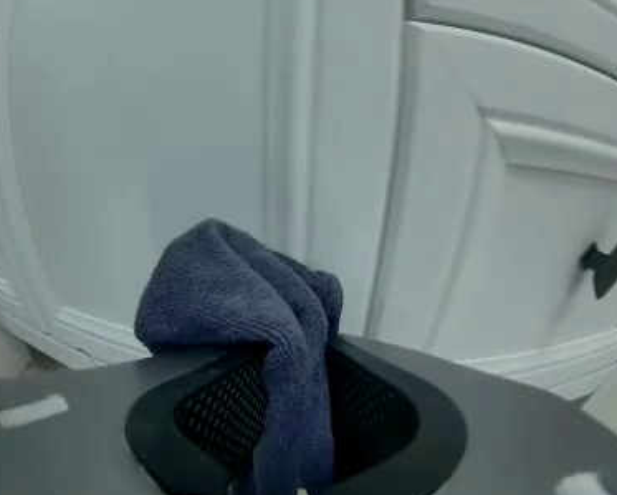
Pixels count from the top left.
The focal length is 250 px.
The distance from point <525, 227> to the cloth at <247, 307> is one hundred thirty-six millimetres.
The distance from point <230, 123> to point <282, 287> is seventy-two millimetres.
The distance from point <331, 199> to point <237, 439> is one hundred four millimetres.
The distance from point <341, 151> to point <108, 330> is two hundred seven millimetres.
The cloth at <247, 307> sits eighty-six millimetres from the camera.
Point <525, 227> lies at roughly one hundred four millimetres from the camera.
